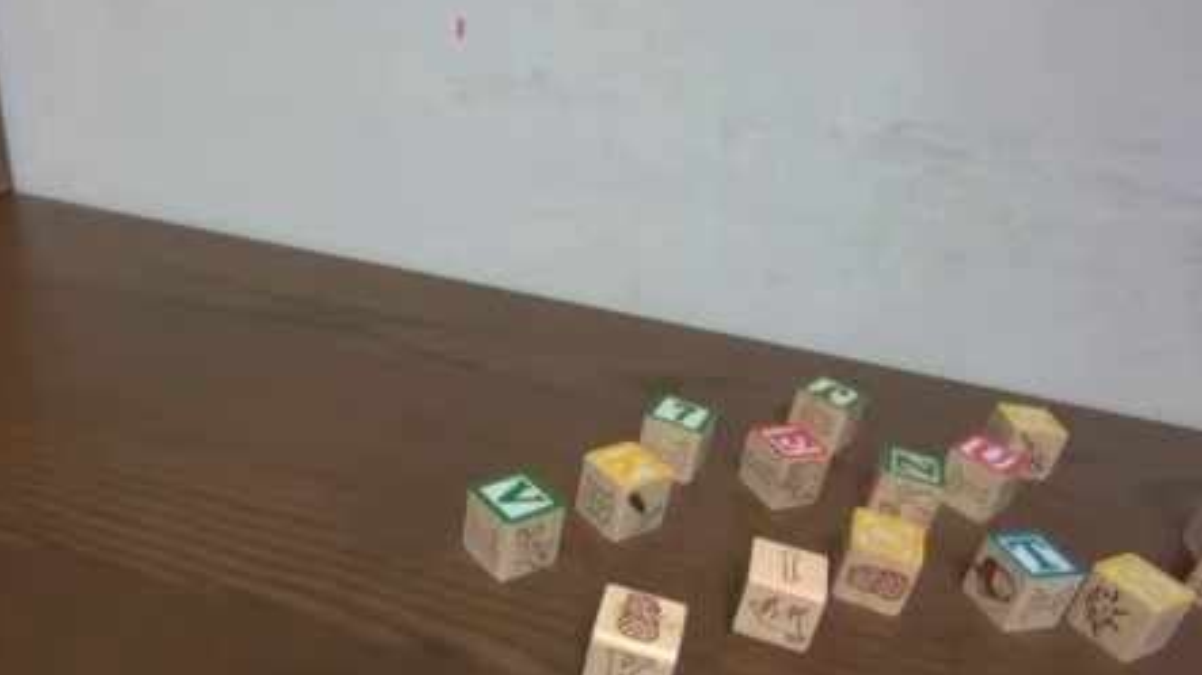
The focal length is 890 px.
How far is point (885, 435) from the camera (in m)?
0.514
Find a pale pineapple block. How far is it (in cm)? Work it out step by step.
Pixel: (880, 565)
Edges: (866, 605), (895, 518)
Size in the image = √((895 - 866)² + (605 - 518)²) = 92 px
Physical size ≈ 4.0 cm
Distance = focal length · physical size / size in the image = 890 · 4.0 / 92 = 38.7 cm
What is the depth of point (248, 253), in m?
0.637
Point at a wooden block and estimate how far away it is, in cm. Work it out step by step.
Pixel: (785, 597)
Edges: (770, 644), (797, 547)
Size in the image = √((797 - 770)² + (644 - 547)²) = 101 px
Physical size ≈ 4.0 cm
Distance = focal length · physical size / size in the image = 890 · 4.0 / 101 = 35.2 cm
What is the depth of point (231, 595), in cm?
34.1
